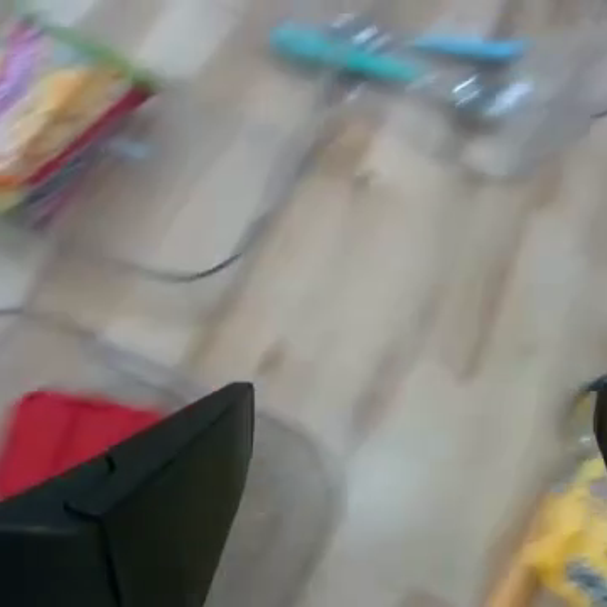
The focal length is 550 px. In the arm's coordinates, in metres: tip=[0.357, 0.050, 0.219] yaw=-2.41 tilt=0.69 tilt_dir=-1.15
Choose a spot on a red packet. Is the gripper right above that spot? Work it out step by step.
Red packet: at (71, 442)
Where the gripper would land: (301, 455)
Error right in the picture ≈ -0.105 m
Error up in the picture ≈ 0.000 m
Picture right, in the arm's axes = (cos(yaw), sin(yaw)) = (cos(-2.41), sin(-2.41)) = (-0.744, -0.668)
Picture up, in the arm's axes = (-sin(yaw), cos(yaw)) = (0.668, -0.744)
Move = error right × picture right + error up × picture up = -0.105 × (-0.744, -0.668) + 0.000 × (0.668, -0.744) = (0.078, 0.070) m
Target = tip + move = (0.357, 0.050) + (0.078, 0.070) = (0.435, 0.120) m
Distance to move = √(0.078² + 0.070²) = 0.105 m
Lined up (within 0.02 m)? 0.105 ≥ 0.02, so no
